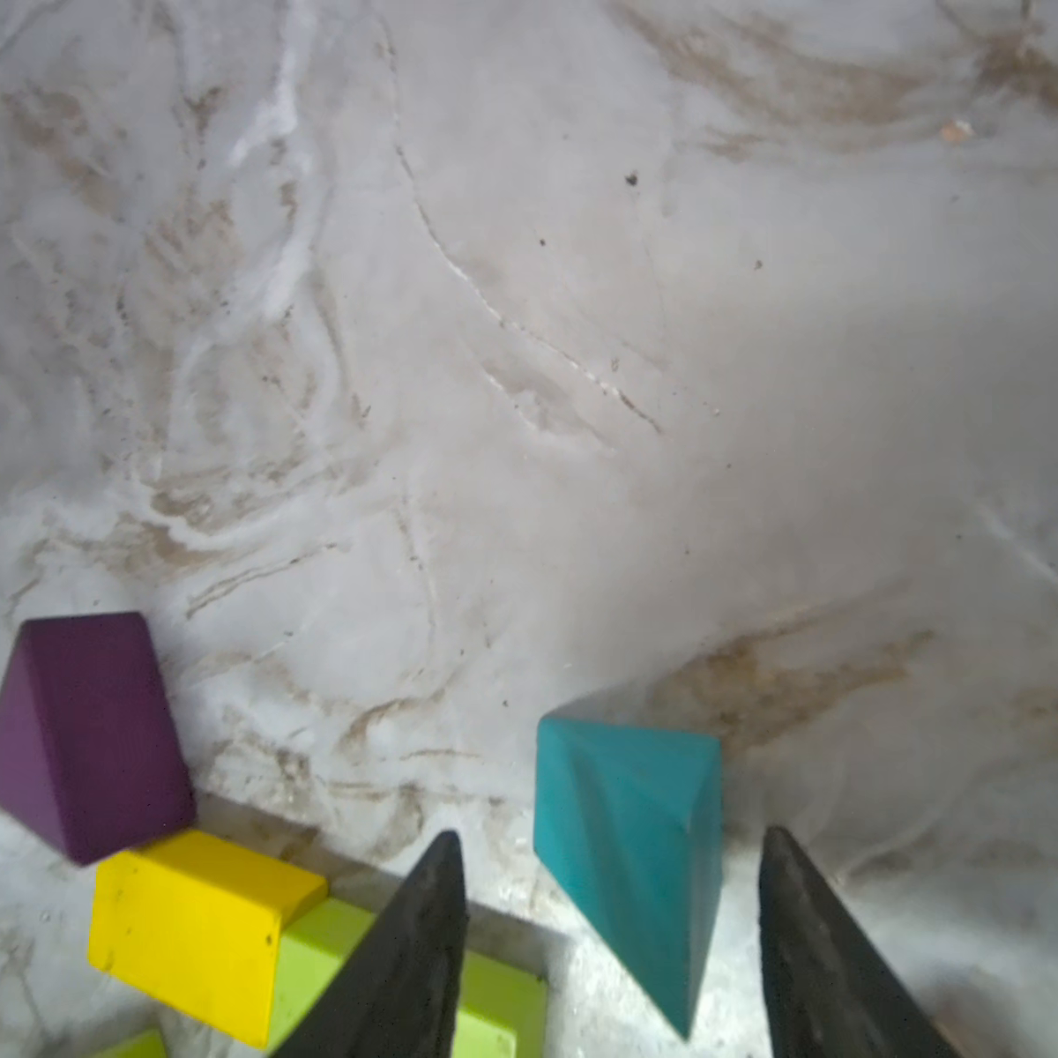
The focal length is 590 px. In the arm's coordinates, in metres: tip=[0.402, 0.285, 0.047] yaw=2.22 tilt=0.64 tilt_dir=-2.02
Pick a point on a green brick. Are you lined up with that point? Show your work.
Green brick: pixel (504, 997)
Where the gripper would land if it went straight down: (662, 802)
Gap right in the picture ~ -0.031 m
Gap up in the picture ~ -0.036 m
Picture right, in the arm's axes = (cos(yaw), sin(yaw)) = (cos(2.22), sin(2.22)) = (-0.605, 0.797)
Picture up, in the arm's axes = (-sin(yaw), cos(yaw)) = (-0.797, -0.605)
Move = gap right * picture right + gap up * picture up = -0.031 * (-0.605, 0.797) + (-0.036) * (-0.797, -0.605) = (0.047, -0.003) m
New position = tip + move = (0.402, 0.285) + (0.047, -0.003) = (0.449, 0.282) m
Length of the move = sqrt(0.047**2 + (-0.003)**2) = 0.047 m
Lined up (within 0.02 m)? 0.047 >= 0.02, so no
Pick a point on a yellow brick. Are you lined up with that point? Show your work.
Yellow brick: pixel (198, 901)
Where the gripper would land if it went straight down: (662, 802)
Gap right in the picture ~ -0.109 m
Gap up in the picture ~ -0.028 m
Picture right, in the arm's axes = (cos(yaw), sin(yaw)) = (cos(2.22), sin(2.22)) = (-0.605, 0.797)
Picture up, in the arm's axes = (-sin(yaw), cos(yaw)) = (-0.797, -0.605)
Move = gap right * picture right + gap up * picture up = -0.109 * (-0.605, 0.797) + (-0.028) * (-0.797, -0.605) = (0.088, -0.070) m
New position = tip + move = (0.402, 0.285) + (0.088, -0.070) = (0.490, 0.215) m
Length of the move = sqrt(0.088**2 + (-0.070)**2) = 0.112 m
Lined up (within 0.02 m)? 0.112 >= 0.02, so no
